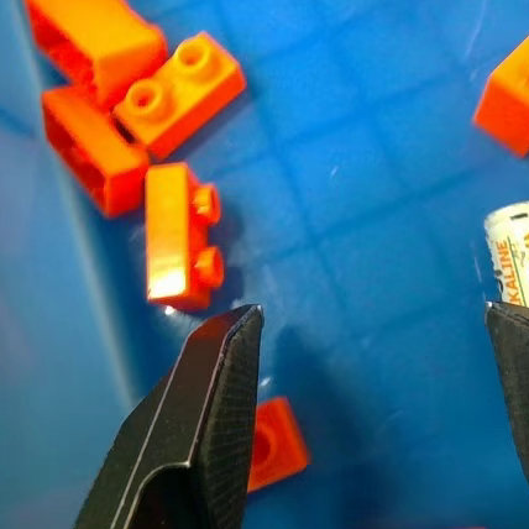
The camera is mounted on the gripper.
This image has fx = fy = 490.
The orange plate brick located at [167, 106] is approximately 1.7 cm in width.
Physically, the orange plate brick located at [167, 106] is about 3.4 cm in length.
